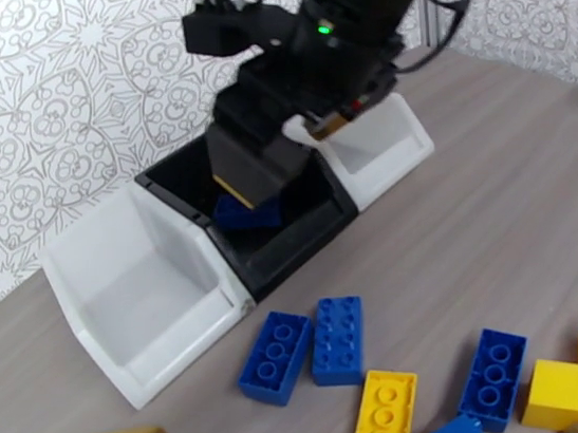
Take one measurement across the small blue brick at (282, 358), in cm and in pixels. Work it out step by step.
Actual span: about 3.7 cm
Edges: (253, 347), (302, 367)
Apparent span = sqrt((302 - 253)^2 + (367 - 347)^2) = 53 px
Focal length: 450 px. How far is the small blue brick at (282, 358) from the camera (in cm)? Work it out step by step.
Depth = focal length * actual span / apparent span = 450 * 3.7 / 53 = 31.4 cm
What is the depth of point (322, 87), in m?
0.24
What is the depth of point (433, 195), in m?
0.43
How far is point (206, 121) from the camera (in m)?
0.56
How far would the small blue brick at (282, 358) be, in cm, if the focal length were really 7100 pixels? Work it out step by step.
Depth = focal length * actual span / apparent span = 7100 * 3.7 / 53 = 495.7 cm
